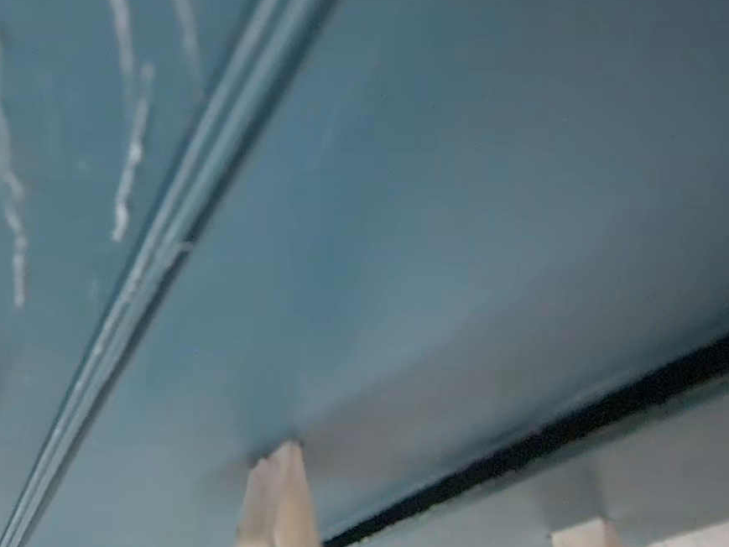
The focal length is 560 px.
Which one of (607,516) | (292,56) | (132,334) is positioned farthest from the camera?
(607,516)

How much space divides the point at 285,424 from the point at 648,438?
2.17 inches

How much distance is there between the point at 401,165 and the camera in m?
0.049

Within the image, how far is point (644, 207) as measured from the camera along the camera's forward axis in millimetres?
58

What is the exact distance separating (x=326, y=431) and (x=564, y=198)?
0.055 meters

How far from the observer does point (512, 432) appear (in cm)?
10.3

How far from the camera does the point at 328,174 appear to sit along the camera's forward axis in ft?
0.157

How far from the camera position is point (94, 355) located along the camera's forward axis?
0.210ft

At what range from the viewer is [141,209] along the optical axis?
46mm

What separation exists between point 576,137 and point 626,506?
99 millimetres

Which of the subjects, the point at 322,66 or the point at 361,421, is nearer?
the point at 322,66

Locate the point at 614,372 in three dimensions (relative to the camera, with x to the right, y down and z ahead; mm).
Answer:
(34, 13, 90)

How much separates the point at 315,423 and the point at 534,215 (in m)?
0.050

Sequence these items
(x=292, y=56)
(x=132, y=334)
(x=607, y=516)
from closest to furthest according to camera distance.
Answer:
1. (x=292, y=56)
2. (x=132, y=334)
3. (x=607, y=516)

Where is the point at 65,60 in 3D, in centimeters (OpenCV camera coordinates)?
(-2.1, -1.4, 3.5)

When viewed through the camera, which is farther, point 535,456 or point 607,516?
point 607,516

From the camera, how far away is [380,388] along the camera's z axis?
84mm

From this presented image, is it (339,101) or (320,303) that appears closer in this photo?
(339,101)

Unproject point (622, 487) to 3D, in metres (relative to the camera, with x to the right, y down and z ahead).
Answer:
(0.045, 0.037, 0.116)

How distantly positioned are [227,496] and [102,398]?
48mm

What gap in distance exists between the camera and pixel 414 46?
41 millimetres

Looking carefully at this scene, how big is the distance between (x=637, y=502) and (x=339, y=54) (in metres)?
0.116

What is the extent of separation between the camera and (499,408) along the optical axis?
94 millimetres
